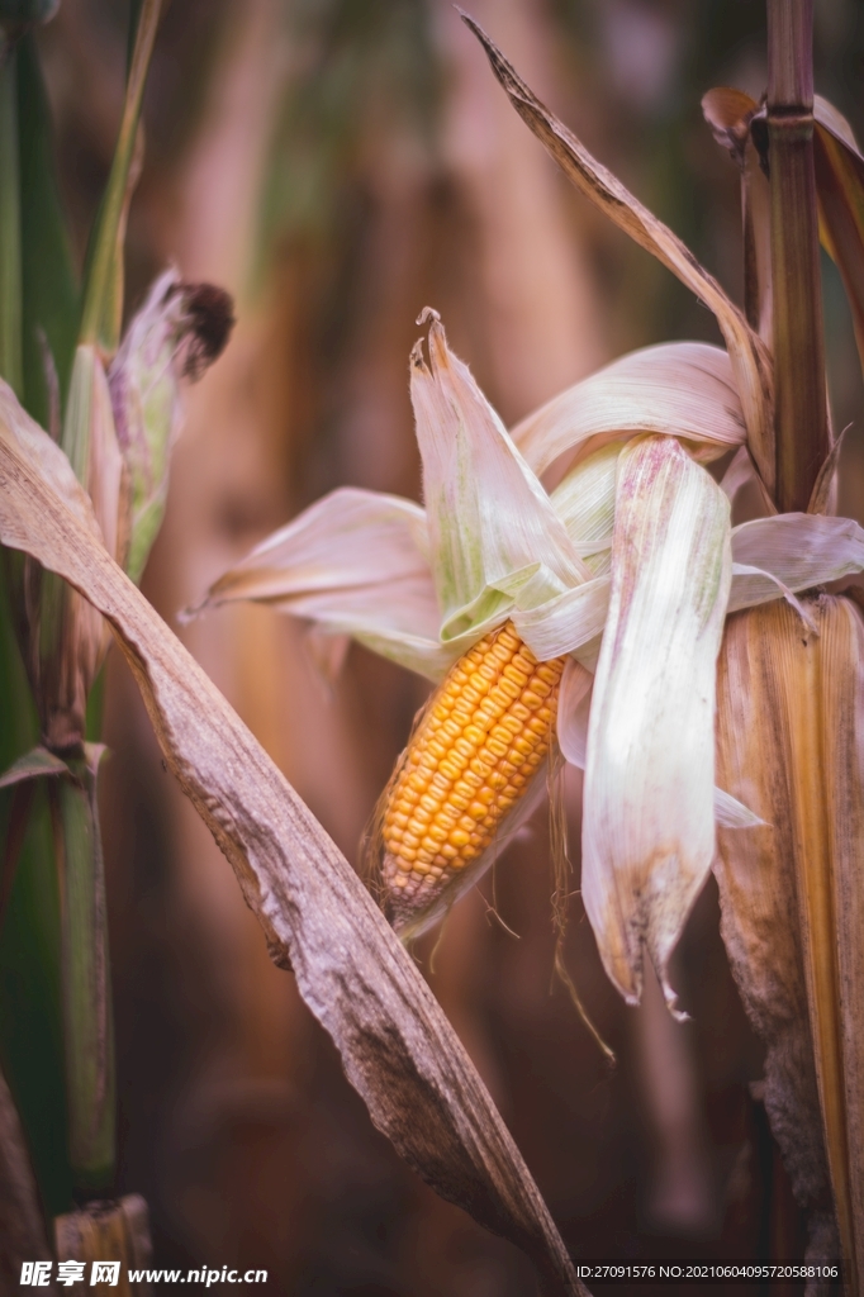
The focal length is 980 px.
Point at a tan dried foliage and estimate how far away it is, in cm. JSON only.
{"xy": [656, 245], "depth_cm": 33.9}
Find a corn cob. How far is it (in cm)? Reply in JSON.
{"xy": [468, 766], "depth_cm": 32.6}
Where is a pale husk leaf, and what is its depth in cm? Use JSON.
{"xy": [653, 713], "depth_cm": 30.5}
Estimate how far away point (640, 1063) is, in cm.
39.3
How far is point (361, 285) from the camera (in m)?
0.407
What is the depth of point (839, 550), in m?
0.338
